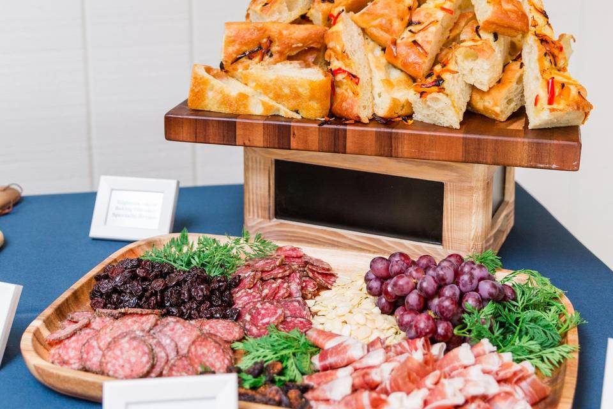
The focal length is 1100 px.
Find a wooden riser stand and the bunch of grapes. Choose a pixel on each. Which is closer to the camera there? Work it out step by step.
Wooden riser stand: at (457, 203), depth ≈ 126.4 cm
Bunch of grapes: at (431, 293), depth ≈ 111.1 cm
Compare the depths: 111.1 < 126.4
Answer: bunch of grapes
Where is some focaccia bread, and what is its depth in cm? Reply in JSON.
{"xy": [229, 94], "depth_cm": 130.7}
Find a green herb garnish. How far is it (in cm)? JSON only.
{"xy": [210, 252], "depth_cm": 127.4}
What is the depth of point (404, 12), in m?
1.289
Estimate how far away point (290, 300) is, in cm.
117.0
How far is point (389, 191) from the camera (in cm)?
130.0
